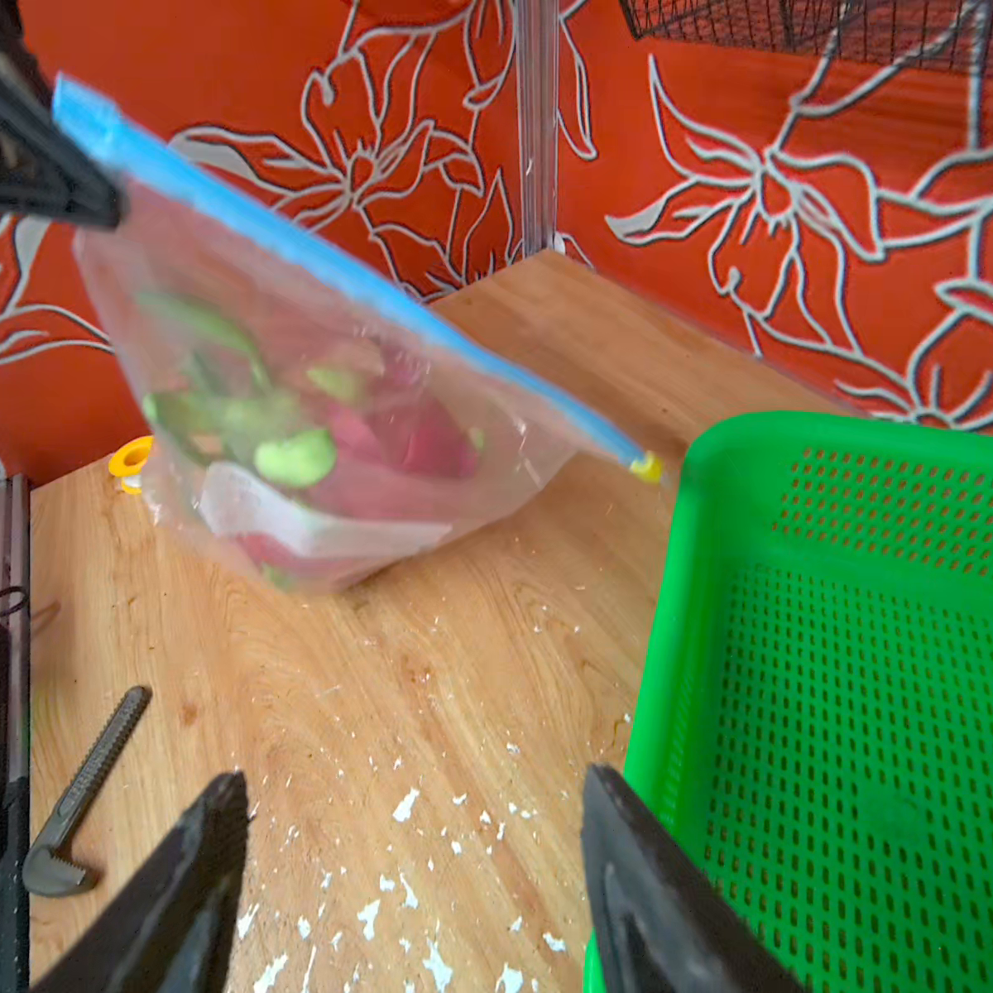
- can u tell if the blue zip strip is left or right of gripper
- Left
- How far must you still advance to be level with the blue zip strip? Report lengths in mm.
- 149 millimetres
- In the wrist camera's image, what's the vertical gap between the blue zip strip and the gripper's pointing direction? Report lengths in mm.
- Up: 103 millimetres
